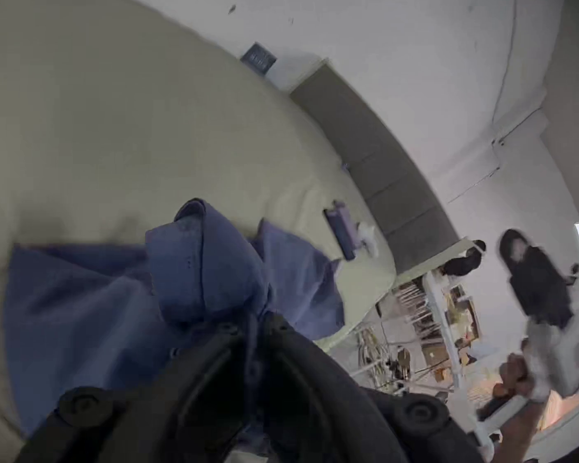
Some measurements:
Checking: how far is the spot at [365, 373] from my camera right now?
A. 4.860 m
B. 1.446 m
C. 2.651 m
B
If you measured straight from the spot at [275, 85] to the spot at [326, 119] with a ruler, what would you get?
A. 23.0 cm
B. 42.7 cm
B
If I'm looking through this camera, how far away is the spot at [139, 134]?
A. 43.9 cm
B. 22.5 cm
B
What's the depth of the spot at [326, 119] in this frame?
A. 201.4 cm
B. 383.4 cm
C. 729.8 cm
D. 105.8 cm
D
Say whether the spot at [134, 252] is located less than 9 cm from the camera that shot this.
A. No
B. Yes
A
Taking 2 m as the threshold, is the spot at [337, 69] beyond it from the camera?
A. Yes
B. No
B
